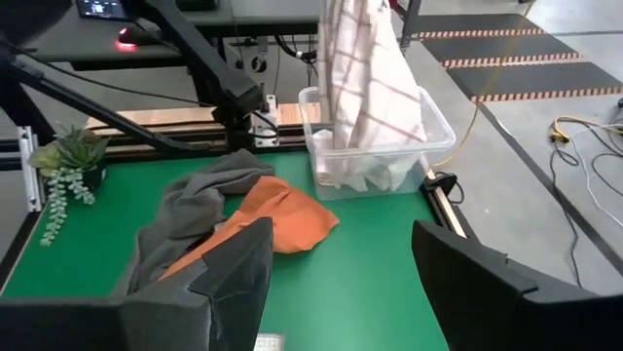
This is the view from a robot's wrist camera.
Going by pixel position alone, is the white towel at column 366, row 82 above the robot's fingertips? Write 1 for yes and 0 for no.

1.

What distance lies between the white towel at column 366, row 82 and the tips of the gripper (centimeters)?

My estimate: 42.2cm.

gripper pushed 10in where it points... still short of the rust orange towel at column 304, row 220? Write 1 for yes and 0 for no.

1

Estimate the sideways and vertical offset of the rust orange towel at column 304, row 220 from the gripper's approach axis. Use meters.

You'd move 0.031m to the left and 0.210m down.

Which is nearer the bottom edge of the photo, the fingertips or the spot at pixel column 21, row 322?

The spot at pixel column 21, row 322 is closer to the bottom edge than the fingertips.

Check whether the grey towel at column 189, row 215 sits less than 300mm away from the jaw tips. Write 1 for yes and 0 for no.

0

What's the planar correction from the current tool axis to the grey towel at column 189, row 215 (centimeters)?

It's 20.2cm to the left and 16.5cm down in the gripper's frame.

